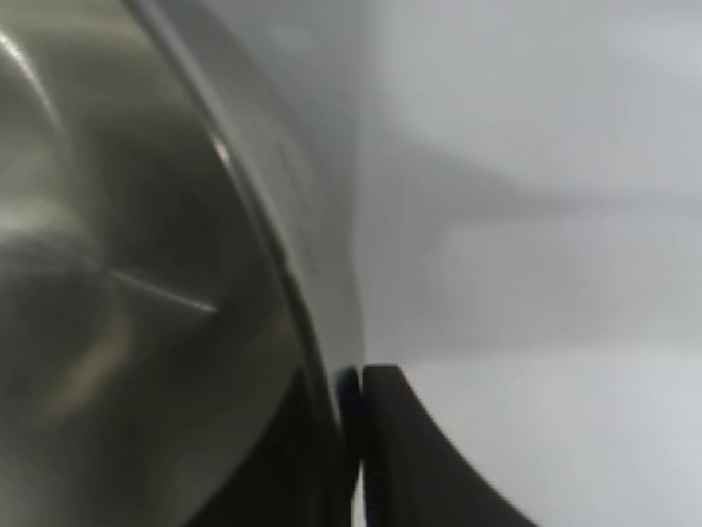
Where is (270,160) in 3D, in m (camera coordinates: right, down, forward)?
(-0.018, -0.023, 0.161)

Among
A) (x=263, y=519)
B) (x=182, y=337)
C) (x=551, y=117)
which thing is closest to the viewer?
(x=263, y=519)

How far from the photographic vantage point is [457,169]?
0.491ft

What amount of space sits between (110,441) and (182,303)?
3.9 centimetres

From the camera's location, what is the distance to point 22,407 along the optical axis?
0.606 ft

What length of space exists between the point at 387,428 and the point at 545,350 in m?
0.063

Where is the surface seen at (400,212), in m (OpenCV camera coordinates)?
(0.010, -0.011, 0.155)

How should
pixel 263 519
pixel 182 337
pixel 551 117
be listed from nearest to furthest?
1. pixel 263 519
2. pixel 551 117
3. pixel 182 337

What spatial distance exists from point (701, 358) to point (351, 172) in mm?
76

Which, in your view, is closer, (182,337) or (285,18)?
(285,18)

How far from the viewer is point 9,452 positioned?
0.185m

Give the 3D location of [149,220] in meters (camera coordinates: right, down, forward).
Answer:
(-0.046, -0.010, 0.168)

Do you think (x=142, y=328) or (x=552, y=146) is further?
(x=142, y=328)

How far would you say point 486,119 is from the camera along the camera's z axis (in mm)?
146

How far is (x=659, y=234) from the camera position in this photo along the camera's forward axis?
13.9cm

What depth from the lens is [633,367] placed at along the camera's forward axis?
145 mm

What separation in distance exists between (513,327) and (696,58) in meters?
0.060

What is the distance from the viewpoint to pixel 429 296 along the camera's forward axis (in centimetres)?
15.6

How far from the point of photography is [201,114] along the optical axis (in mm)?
157

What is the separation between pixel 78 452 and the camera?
0.596ft

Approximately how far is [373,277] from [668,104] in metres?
0.066

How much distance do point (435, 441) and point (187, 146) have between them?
93mm

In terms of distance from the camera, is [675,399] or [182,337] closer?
[675,399]
